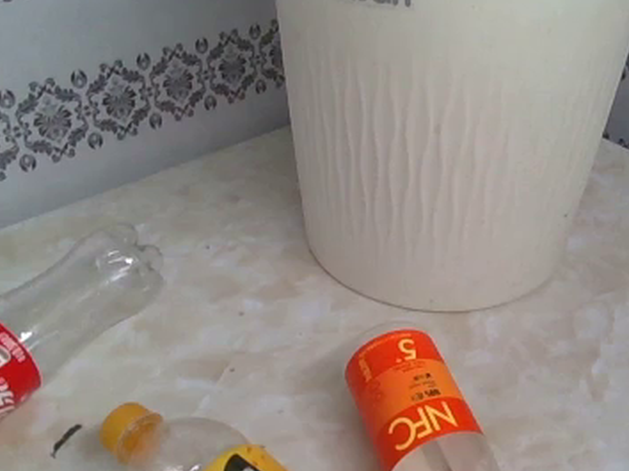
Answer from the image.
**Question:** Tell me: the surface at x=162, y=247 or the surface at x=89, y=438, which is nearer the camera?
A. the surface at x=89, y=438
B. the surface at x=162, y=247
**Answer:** A

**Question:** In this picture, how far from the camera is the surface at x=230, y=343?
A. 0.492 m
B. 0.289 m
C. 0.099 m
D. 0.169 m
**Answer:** A

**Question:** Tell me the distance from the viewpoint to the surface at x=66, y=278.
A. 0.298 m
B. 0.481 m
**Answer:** B

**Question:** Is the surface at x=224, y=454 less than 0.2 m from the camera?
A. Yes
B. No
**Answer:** B

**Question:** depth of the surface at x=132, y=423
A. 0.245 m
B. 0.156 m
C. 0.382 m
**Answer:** C

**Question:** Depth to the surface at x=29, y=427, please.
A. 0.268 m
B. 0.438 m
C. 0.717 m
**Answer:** B

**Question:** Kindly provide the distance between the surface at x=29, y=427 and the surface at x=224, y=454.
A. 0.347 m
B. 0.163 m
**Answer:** B

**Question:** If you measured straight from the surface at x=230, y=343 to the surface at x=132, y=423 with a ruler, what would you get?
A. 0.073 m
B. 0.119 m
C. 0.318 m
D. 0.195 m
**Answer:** B

